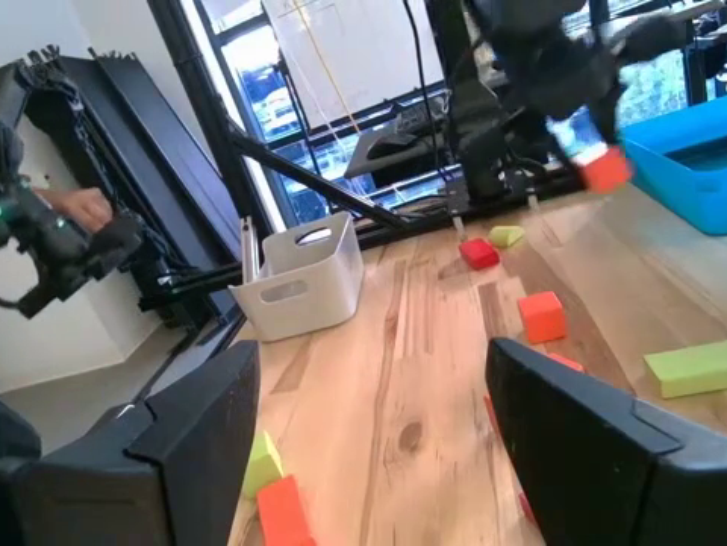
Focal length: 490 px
Point 644,213 lies at roughly 57.6 centimetres from the camera.
The distance between the lens and point 420,514 is 29.8 centimetres.
In this image, the depth of point 28,35 is roughly 236.0 centimetres.
Relative to the camera, point 120,47 sits at a depth of 287.9 centimetres.
